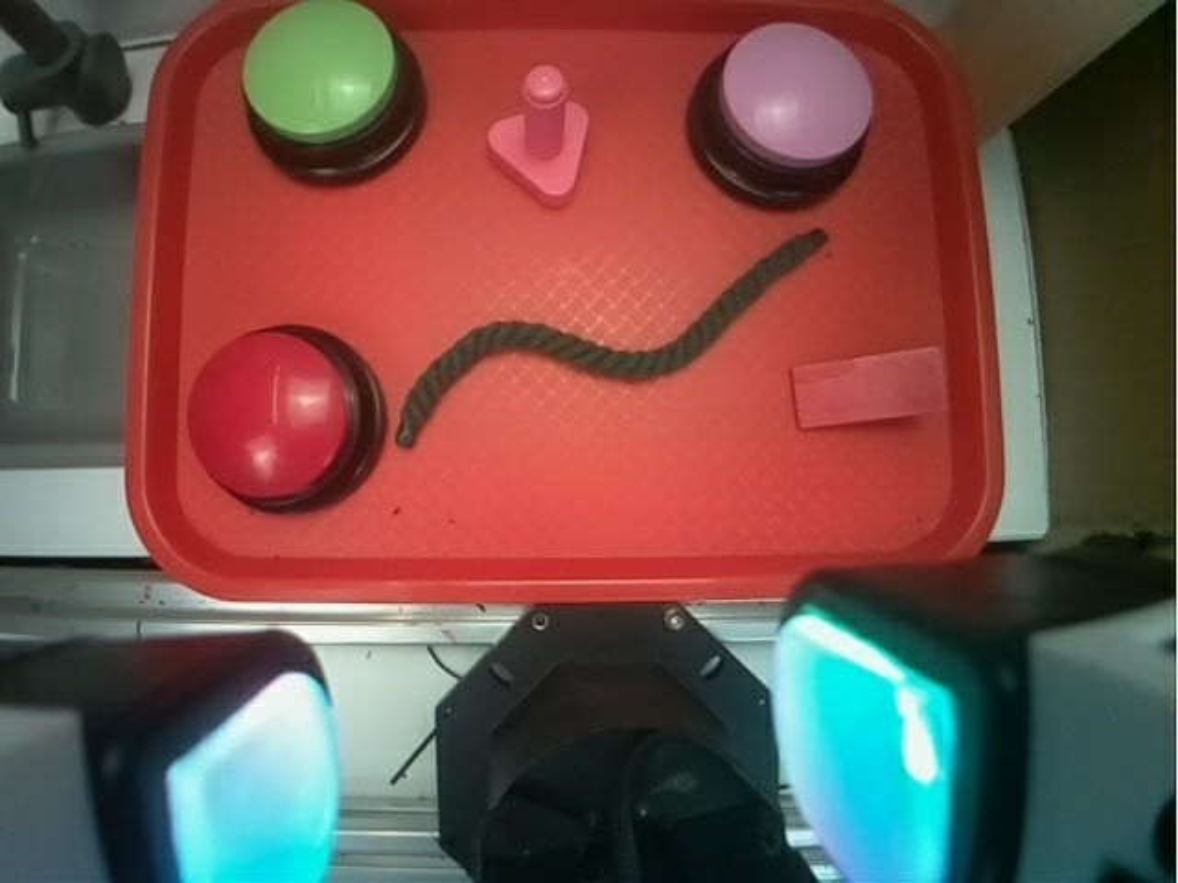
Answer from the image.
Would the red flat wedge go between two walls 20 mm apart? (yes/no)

No.

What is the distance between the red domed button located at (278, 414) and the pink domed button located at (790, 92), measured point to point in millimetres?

263 mm.

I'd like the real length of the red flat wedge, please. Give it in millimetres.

70 mm.

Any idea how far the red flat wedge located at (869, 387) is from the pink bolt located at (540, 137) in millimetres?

190 mm.

